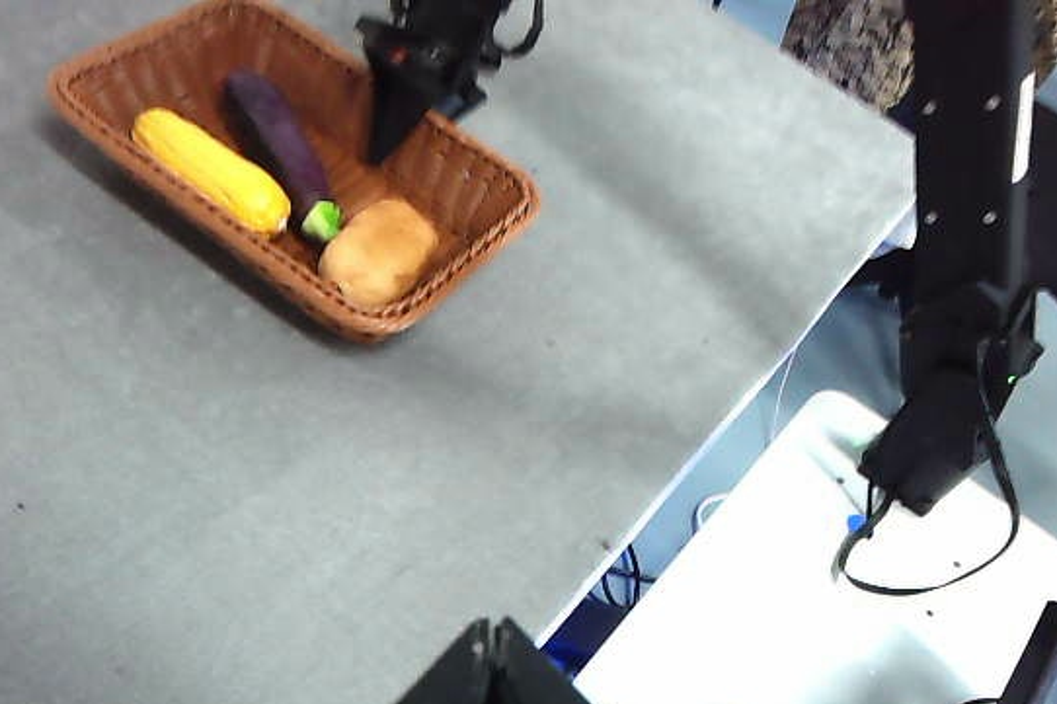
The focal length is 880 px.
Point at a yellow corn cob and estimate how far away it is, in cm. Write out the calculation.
Location: (211, 166)
Edge pixels: (141, 115), (285, 219)
Apparent span = sqrt((285 - 141)**2 + (219 - 115)**2) = 178 px
Actual span ~ 11.3 cm
Distance from the camera = focal length * actual span / apparent span = 880 * 11.3 / 178 = 55.9 cm
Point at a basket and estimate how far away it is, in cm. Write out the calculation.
Location: (172, 63)
Edge pixels: (117, 39), (463, 276)
Apparent span = sqrt((463 - 117)**2 + (276 - 39)**2) = 419 px
Actual span ~ 27.7 cm
Distance from the camera = focal length * actual span / apparent span = 880 * 27.7 / 419 = 58.2 cm
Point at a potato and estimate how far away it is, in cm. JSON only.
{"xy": [375, 262], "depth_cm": 57.9}
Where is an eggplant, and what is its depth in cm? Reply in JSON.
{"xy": [264, 121], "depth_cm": 62.0}
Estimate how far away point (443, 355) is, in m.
0.589
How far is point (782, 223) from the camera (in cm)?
74.1
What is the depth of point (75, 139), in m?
0.616
